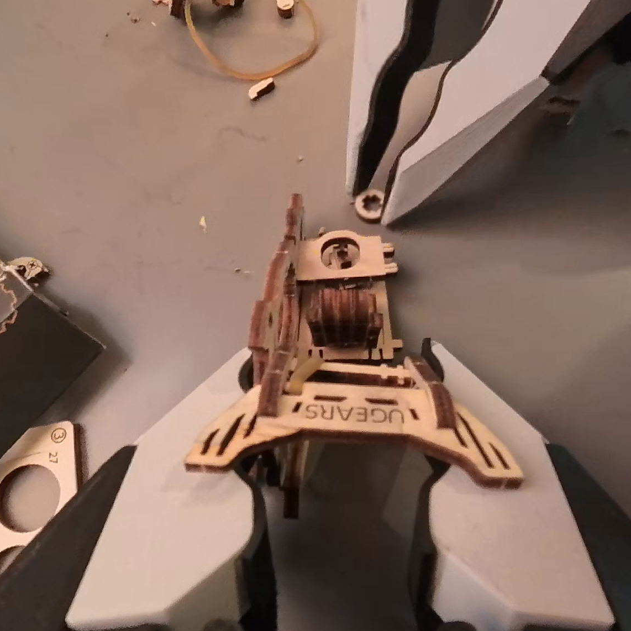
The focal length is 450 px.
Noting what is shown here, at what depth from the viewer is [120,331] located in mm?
165

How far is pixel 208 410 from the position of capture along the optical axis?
0.101m

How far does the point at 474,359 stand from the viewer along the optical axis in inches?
5.84

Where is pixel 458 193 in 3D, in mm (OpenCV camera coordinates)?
(54, -43, 174)

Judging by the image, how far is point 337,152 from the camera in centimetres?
18.6

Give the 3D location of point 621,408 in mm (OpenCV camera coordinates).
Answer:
(101, 31, 137)

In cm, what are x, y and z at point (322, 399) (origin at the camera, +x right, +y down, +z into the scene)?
(0.2, 1.7, 8.4)

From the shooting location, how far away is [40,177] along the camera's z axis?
7.60 inches

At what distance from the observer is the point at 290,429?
3.10 inches

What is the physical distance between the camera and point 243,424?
0.083 metres

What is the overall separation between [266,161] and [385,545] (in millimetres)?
148

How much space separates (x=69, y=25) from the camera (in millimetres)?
222

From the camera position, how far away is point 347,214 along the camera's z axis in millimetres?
175
